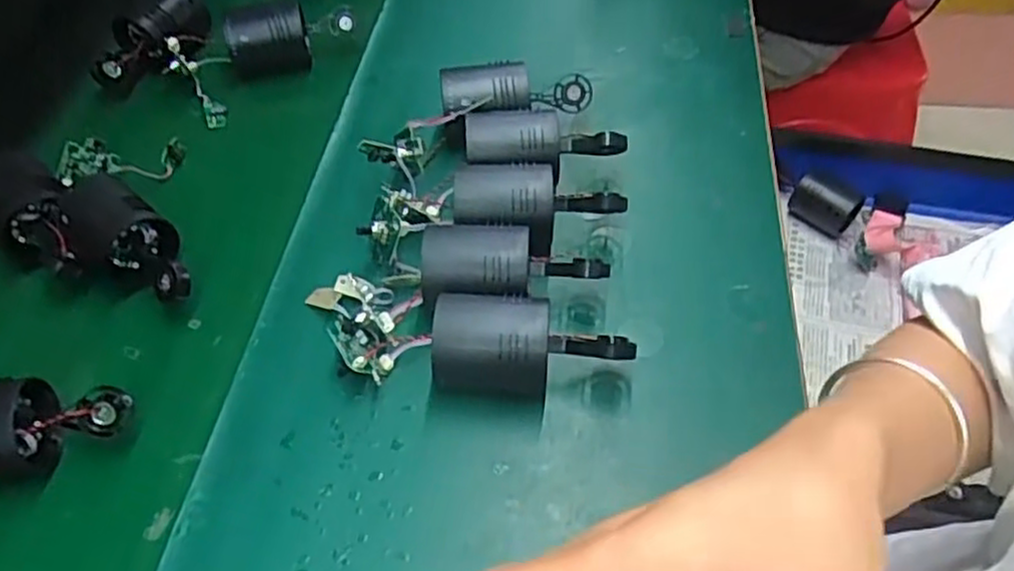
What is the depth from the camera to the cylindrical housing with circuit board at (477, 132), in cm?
53.5
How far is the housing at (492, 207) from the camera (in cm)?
50.2
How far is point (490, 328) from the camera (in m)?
0.417
